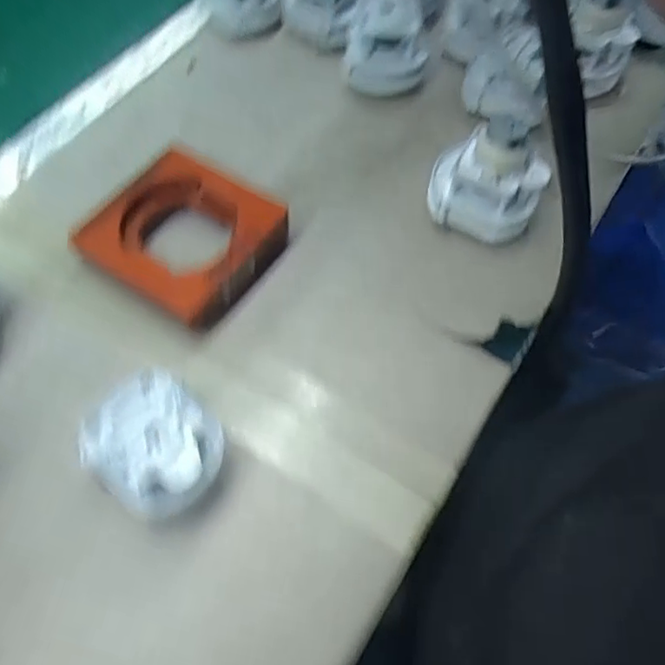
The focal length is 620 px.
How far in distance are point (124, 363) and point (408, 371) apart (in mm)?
166

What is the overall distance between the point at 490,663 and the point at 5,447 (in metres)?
0.269

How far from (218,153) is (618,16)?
31.0cm

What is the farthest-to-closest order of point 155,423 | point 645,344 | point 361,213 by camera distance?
point 645,344 → point 361,213 → point 155,423

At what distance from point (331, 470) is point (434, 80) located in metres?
0.306

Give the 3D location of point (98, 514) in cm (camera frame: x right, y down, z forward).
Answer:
(-12.1, 9.4, 32.1)

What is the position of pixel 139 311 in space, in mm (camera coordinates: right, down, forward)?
(-115, -13, 369)

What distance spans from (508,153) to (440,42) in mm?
165

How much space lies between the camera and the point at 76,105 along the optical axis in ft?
1.505

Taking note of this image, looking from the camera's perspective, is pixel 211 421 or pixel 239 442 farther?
pixel 239 442

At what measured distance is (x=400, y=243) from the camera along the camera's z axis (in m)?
0.433

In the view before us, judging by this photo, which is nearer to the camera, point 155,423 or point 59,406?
point 155,423

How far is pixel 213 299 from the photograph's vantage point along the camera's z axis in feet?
1.203

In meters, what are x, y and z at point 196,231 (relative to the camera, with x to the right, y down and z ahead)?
(-0.085, -0.063, 0.387)

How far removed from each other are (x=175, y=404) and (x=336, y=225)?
18.9cm

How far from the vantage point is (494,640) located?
287 millimetres

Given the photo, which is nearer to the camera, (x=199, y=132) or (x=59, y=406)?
(x=59, y=406)

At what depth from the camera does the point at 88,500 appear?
32.4cm

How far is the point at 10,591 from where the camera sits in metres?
0.302

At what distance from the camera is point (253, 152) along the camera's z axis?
0.468m

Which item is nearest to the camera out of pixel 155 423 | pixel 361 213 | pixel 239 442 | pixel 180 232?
pixel 155 423

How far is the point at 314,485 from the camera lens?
334 mm

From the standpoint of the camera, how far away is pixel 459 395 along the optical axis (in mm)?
364
